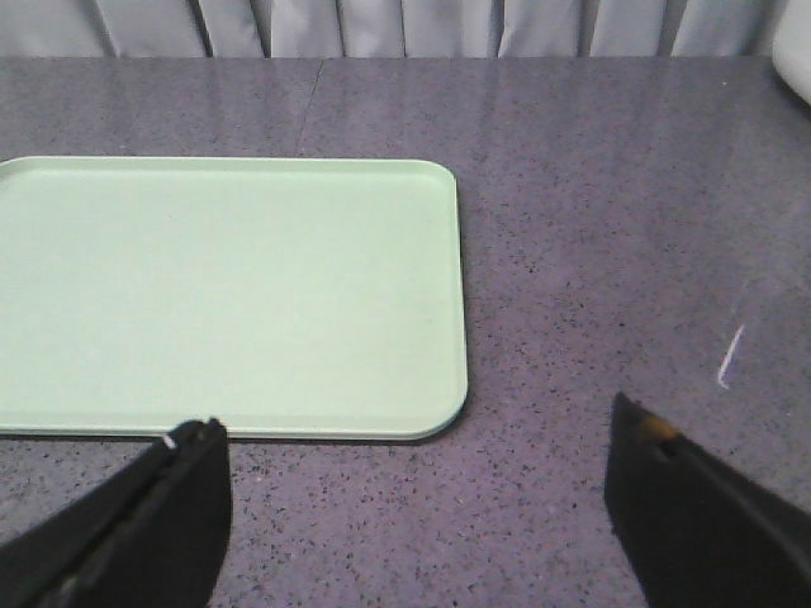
what's the side-to-side gap from the fingers to the tray at (274, 297)
A: left: 88 mm B: right: 88 mm
A

How far should I advance the hand so its fingertips are level with the tray at (274, 297)?
A: 279 mm B: 107 mm C: 172 mm
A

